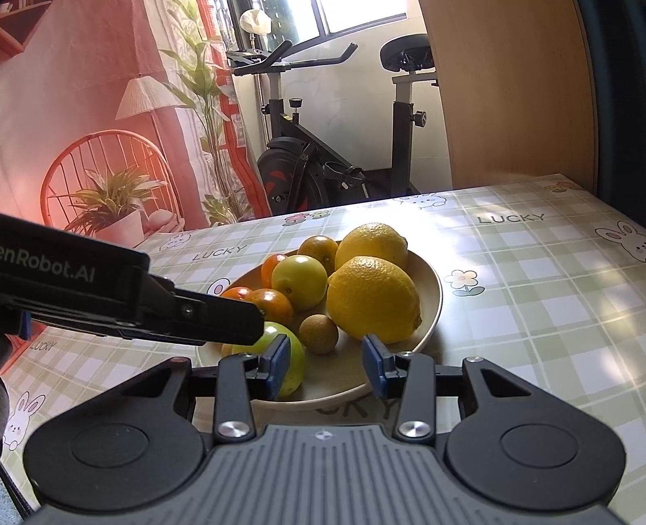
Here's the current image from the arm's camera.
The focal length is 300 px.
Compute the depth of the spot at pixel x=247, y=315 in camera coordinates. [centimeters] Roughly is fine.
Roughly 13 cm.
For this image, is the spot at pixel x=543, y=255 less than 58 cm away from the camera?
Yes.
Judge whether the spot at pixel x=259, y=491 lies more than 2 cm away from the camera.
Yes.
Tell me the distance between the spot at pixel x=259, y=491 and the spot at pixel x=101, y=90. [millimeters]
~922 mm
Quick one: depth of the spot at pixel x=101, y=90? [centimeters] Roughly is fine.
56 cm from the camera.
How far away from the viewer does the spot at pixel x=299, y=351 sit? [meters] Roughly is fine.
Its depth is about 0.19 m.
